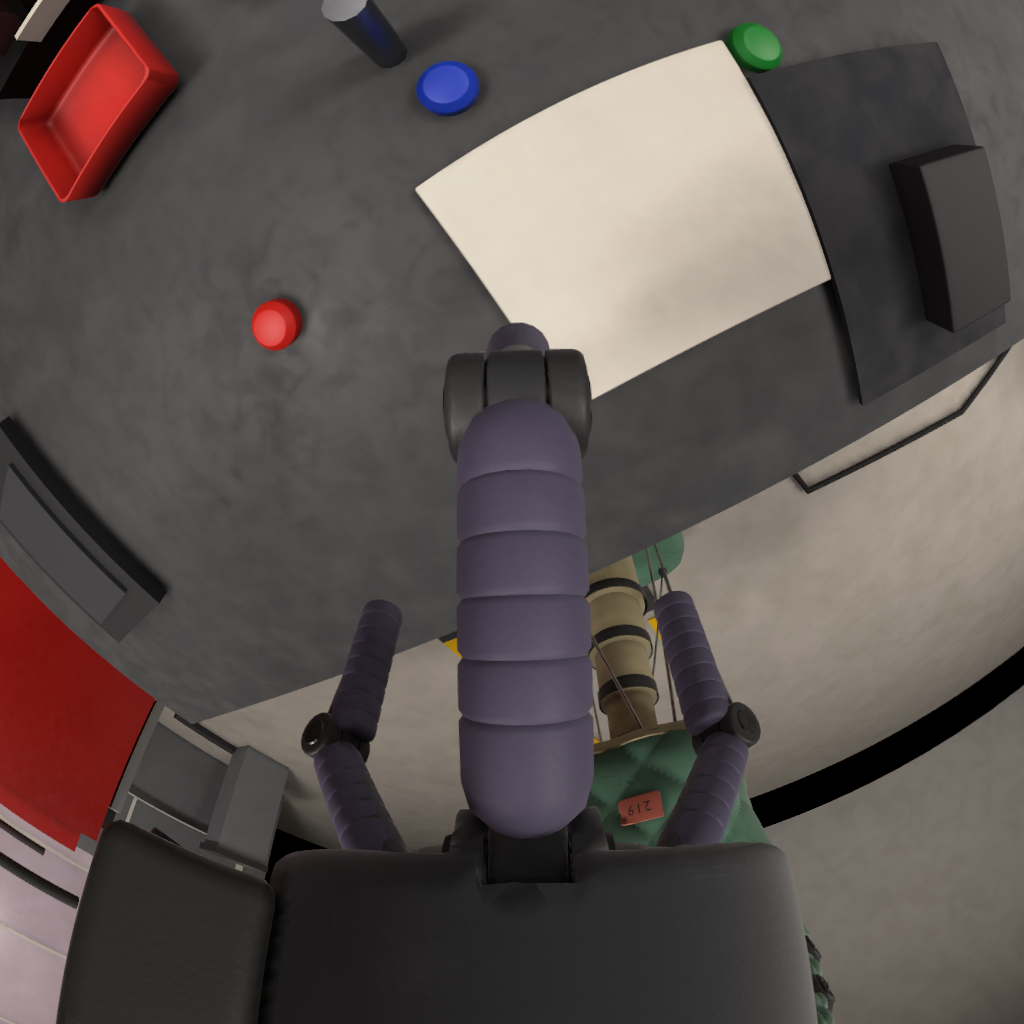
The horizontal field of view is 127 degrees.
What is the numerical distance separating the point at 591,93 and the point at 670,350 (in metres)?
0.174

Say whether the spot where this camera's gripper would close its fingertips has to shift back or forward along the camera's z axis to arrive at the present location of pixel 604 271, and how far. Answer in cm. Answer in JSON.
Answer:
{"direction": "forward", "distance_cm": 11.9}

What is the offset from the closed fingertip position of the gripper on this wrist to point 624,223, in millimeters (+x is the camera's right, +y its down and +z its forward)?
(63, -182, 100)

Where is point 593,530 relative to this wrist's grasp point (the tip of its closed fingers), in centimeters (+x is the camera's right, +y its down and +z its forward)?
(6.4, 0.6, 24.7)

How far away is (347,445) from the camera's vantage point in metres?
0.333

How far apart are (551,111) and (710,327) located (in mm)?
170

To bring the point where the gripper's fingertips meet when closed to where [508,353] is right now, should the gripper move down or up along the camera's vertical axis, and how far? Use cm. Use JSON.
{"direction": "up", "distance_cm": 2.8}

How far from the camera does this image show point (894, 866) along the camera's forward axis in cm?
299.7

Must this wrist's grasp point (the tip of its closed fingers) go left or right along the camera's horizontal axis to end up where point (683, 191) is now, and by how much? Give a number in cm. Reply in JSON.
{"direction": "right", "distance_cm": 9.9}

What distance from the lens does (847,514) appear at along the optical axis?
1.451m

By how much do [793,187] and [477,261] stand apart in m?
0.215

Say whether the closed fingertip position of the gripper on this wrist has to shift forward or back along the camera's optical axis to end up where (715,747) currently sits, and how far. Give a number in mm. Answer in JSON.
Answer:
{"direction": "back", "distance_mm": 33}

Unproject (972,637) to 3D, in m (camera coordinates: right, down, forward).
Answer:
(3.430, 0.935, 2.103)

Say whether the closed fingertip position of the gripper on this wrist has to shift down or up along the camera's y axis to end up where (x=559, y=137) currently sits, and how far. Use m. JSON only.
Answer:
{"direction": "up", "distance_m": 0.224}

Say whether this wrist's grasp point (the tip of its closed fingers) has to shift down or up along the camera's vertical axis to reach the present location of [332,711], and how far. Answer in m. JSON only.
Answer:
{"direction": "down", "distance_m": 0.046}

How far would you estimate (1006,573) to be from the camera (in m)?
1.714

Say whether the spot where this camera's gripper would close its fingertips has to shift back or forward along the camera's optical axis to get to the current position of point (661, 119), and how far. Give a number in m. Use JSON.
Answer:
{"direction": "forward", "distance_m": 0.058}

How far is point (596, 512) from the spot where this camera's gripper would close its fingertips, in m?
0.245

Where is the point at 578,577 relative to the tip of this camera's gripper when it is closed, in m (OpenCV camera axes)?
(0.002, -0.003, -0.089)

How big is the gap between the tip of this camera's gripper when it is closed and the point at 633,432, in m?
0.221
